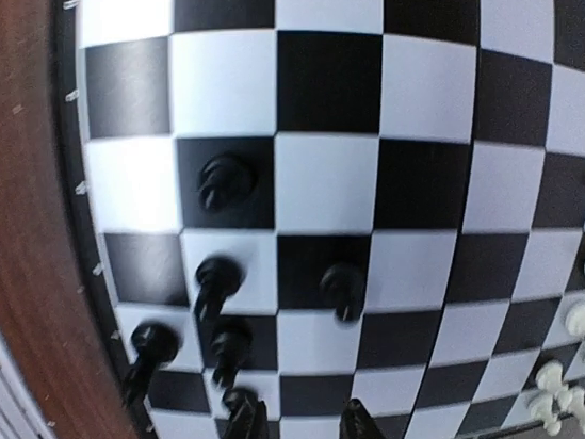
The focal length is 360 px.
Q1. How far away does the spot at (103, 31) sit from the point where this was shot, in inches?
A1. Somewhere near 3.6in.

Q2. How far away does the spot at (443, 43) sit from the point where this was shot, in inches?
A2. Somewhere near 3.8in.

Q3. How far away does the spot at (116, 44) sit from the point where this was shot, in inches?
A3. Somewhere near 3.7in.

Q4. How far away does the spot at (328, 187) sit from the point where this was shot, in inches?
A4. Somewhere near 4.4in.

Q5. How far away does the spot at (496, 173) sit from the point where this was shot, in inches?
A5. Somewhere near 4.3in.

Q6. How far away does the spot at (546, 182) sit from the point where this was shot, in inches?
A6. Somewhere near 4.4in.

